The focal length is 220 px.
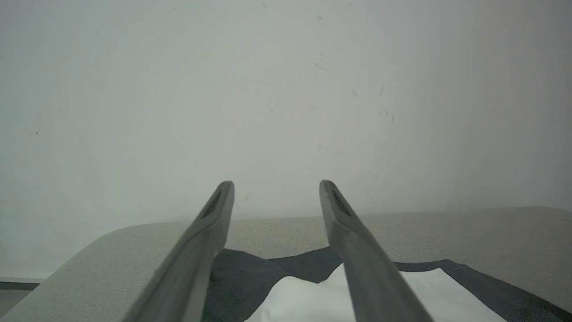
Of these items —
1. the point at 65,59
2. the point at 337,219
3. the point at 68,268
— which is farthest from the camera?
the point at 65,59

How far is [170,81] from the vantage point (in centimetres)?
49.5

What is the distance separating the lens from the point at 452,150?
570 mm

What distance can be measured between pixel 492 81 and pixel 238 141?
0.637 m

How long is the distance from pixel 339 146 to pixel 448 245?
0.300m

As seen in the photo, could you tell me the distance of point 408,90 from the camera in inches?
20.31

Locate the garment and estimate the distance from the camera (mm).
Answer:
[304, 295], 237 mm

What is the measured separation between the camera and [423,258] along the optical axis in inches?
12.56

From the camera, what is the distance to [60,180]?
0.567 meters

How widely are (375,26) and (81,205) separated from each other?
2.861 ft

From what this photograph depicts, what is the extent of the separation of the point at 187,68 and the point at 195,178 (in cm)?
26.9

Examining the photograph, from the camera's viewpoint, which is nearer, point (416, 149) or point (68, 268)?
point (68, 268)

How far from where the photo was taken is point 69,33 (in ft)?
1.475

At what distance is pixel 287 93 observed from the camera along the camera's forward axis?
20.14 inches

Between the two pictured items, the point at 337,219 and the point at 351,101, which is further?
the point at 351,101

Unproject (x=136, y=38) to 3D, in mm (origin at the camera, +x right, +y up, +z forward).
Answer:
(-314, 251, 460)

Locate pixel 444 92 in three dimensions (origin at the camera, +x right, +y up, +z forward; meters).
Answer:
(0.387, 0.153, 0.519)

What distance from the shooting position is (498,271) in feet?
0.929
